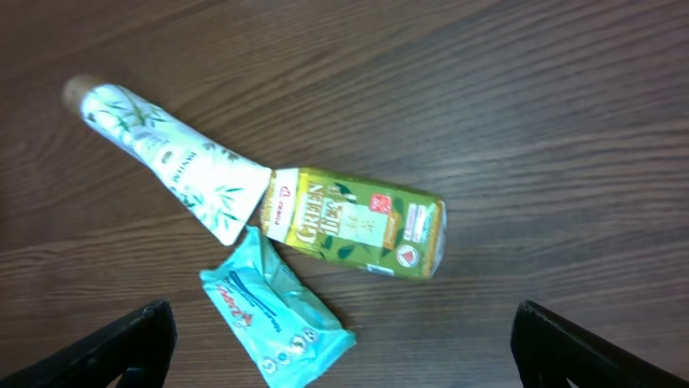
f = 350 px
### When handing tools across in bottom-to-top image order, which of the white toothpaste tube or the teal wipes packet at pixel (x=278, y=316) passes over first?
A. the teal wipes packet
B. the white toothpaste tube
A. the teal wipes packet

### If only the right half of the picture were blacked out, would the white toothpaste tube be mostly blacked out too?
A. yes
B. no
B. no

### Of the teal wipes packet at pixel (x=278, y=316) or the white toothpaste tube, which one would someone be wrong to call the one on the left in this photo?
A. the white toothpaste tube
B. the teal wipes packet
B. the teal wipes packet

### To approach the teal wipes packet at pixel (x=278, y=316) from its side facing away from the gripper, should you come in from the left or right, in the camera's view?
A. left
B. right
A. left

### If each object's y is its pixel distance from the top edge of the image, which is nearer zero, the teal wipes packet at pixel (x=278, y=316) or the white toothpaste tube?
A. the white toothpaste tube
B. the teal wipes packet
A. the white toothpaste tube

